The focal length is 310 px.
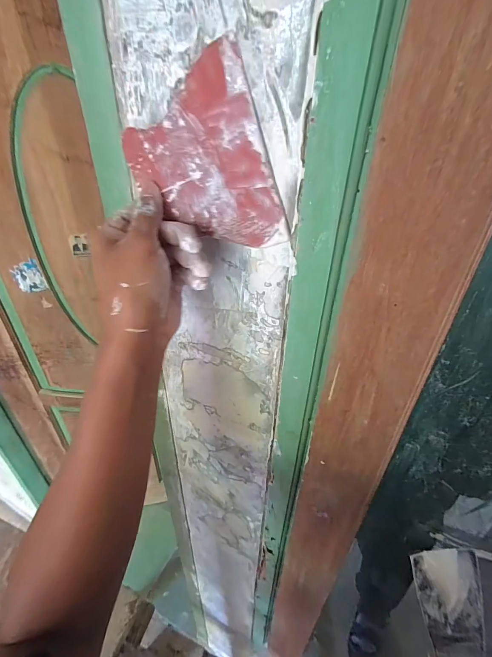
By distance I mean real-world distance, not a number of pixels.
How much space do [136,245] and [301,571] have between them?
1.681 ft

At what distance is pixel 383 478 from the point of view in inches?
11.89

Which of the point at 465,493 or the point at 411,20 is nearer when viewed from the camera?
the point at 411,20

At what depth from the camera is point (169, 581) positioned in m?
1.226

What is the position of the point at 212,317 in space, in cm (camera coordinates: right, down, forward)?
(-3.2, -1.0, 29.4)

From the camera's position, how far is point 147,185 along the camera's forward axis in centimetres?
23.1

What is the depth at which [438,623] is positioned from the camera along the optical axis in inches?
8.82

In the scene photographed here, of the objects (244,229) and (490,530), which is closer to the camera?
(244,229)

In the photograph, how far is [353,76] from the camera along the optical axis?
0.162m

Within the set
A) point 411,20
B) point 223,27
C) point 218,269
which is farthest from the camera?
point 218,269

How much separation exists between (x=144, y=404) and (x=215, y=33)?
0.815 feet

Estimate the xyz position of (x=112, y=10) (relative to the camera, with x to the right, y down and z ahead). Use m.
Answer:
(-0.087, -0.207, 0.199)

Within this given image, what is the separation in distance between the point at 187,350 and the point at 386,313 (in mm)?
205

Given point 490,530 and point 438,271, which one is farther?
point 490,530

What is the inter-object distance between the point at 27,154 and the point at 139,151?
65.7 cm

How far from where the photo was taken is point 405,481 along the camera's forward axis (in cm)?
29.4

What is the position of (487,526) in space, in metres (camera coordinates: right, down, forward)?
(0.221, 0.181, 0.279)

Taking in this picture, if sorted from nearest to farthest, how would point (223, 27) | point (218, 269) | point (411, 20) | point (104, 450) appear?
point (411, 20)
point (223, 27)
point (104, 450)
point (218, 269)

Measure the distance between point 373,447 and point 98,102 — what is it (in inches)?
14.46

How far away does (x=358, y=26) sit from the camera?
15.1cm

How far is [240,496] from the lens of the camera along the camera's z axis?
44.0 cm

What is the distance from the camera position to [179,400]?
391 millimetres

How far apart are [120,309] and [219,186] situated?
0.110 m
